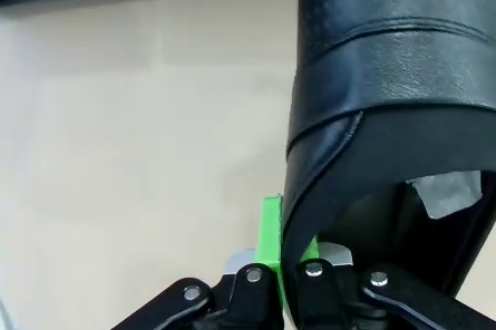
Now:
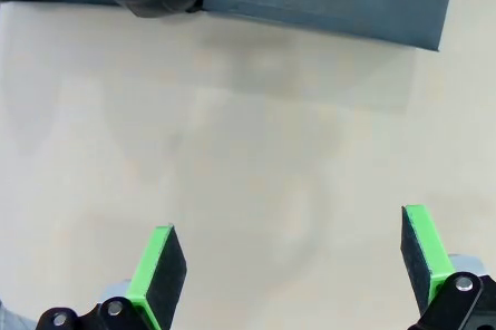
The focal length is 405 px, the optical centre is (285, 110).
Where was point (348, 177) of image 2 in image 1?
hidden
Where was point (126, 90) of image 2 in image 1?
[97, 82]
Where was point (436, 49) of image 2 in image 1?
out of view
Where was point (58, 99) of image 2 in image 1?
[38, 102]
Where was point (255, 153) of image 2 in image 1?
[231, 125]
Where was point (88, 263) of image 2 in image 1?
[82, 267]
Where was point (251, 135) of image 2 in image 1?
[223, 107]
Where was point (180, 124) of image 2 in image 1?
[151, 107]
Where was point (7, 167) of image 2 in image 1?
[0, 178]
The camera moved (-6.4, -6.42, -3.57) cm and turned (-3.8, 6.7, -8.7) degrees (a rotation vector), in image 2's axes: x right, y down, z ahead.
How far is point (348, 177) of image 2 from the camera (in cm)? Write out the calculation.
Same point in image 1: hidden, so can't triangulate
Depth ≈ 41.2 cm
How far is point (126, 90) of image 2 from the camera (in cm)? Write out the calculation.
Same point in image 1: (97, 82)
Lens distortion: too large to triangulate
Depth ≈ 38.6 cm
